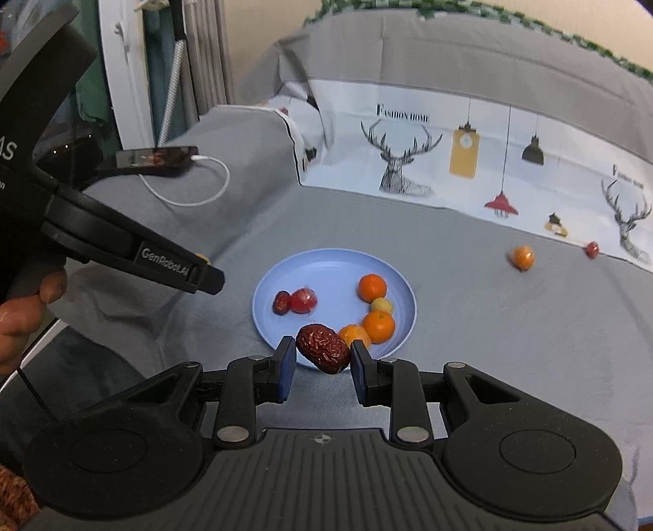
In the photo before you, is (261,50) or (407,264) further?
(261,50)

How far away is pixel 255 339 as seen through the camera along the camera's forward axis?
0.353 m

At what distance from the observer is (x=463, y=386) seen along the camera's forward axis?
0.250ft

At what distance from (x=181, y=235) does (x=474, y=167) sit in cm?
60.5

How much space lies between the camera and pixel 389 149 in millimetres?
664

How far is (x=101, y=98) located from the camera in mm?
923

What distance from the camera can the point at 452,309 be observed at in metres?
0.382

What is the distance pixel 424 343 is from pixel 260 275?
247 millimetres

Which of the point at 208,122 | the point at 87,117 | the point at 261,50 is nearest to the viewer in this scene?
the point at 208,122

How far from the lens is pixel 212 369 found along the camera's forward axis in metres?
0.324

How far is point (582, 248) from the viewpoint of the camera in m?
0.468

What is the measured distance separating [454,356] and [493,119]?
0.550 metres

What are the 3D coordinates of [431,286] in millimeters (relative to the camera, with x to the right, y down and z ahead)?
(152, 18, 416)

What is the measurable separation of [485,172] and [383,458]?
2.296 feet

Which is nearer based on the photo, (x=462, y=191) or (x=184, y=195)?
(x=184, y=195)

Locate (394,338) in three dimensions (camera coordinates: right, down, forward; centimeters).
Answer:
(8.0, 7.4, 33.8)

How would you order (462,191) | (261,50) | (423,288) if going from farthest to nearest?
(261,50)
(462,191)
(423,288)

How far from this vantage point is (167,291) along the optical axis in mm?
366

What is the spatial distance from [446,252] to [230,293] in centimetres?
34.4

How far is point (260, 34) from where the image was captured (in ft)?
2.651

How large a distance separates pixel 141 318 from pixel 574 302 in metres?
0.632

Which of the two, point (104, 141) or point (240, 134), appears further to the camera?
point (104, 141)

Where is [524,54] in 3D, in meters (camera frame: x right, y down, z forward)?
(0.462, -0.507, 0.449)
